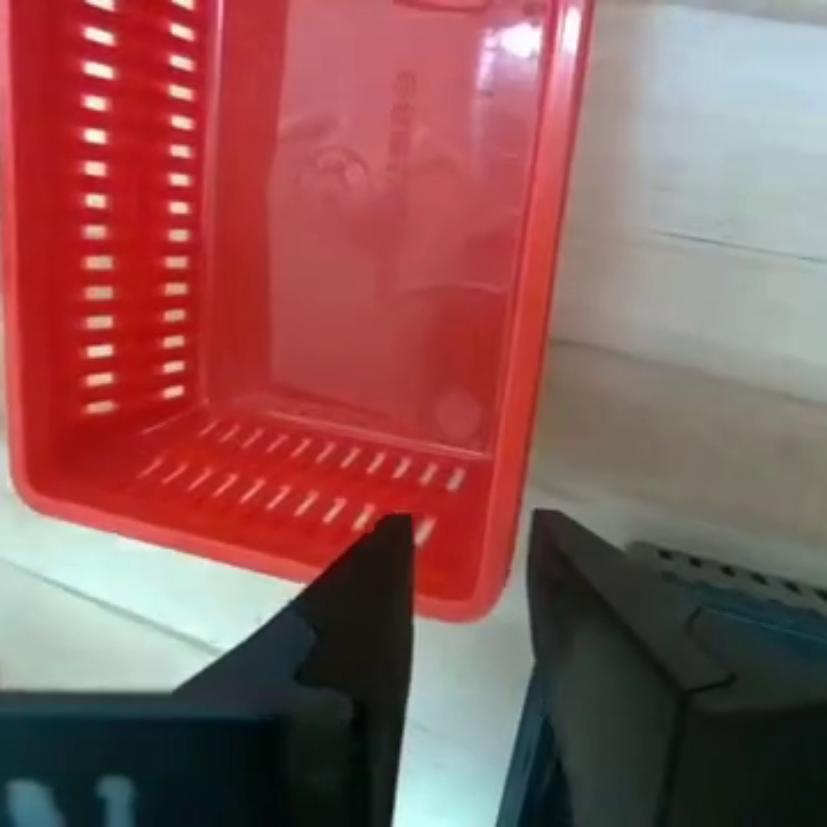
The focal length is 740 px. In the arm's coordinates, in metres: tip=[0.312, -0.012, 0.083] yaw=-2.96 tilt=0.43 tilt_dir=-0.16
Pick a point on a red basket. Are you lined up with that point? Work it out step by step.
Red basket: pixel (288, 159)
Where the gripper would land: (579, 412)
Error right in the picture: about -0.082 m
Error up in the picture: about 0.067 m
Picture right, in the arm's axes = (cos(yaw), sin(yaw)) = (cos(-2.96), sin(-2.96)) = (-0.984, -0.181)
Picture up, in the arm's axes = (-sin(yaw), cos(yaw)) = (0.181, -0.984)
Move = error right * picture right + error up * picture up = -0.082 * (-0.984, -0.181) + 0.067 * (0.181, -0.984) = (0.093, -0.051) m
Goal = tip + move = (0.312, -0.012) + (0.093, -0.051) = (0.405, -0.063) m
Length of the move = sqrt(0.093^2 + (-0.051)^2) = 0.106 m
Lined up (within 0.02 m)? 0.106 >= 0.02, so no
